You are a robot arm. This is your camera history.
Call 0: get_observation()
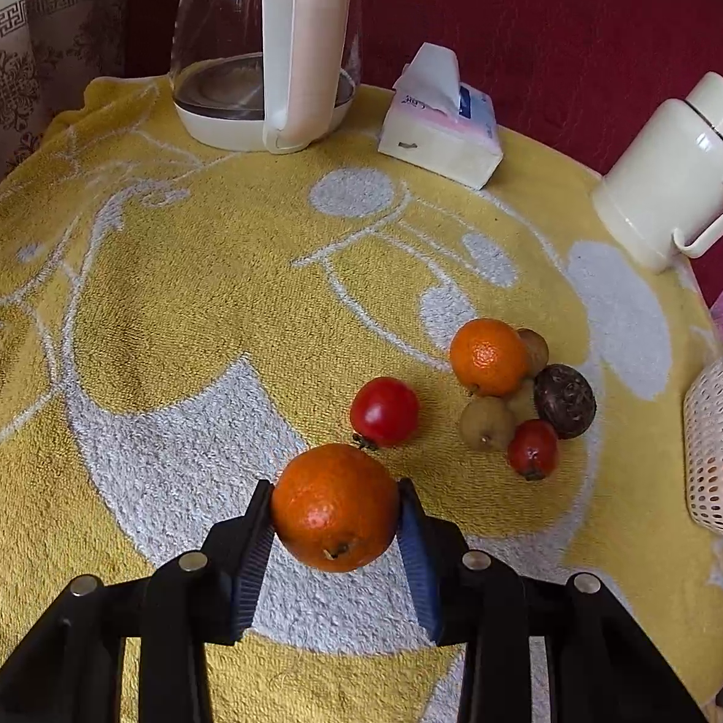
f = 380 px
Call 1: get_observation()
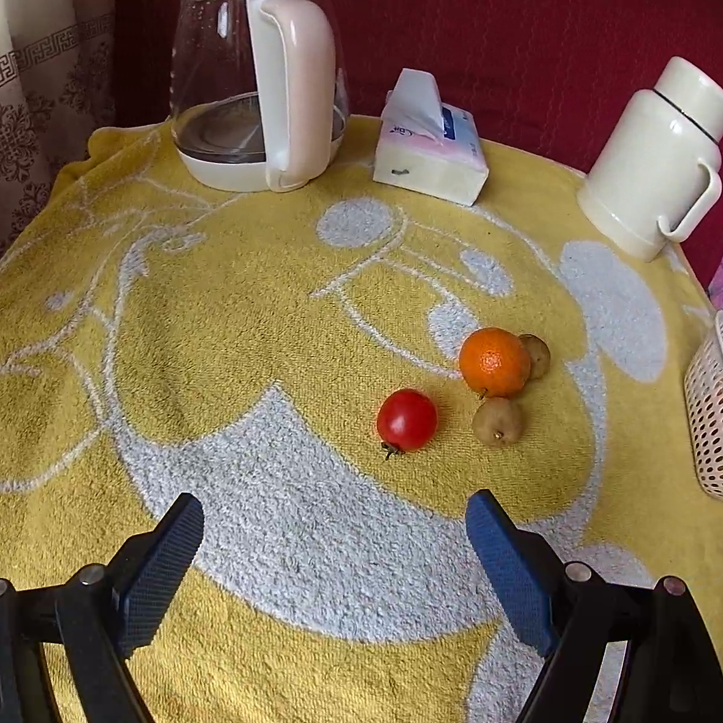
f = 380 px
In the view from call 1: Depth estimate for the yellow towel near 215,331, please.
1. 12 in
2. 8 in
2
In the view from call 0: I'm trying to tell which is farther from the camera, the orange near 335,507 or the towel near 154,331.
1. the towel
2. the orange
1
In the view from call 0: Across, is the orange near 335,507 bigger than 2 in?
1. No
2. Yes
1
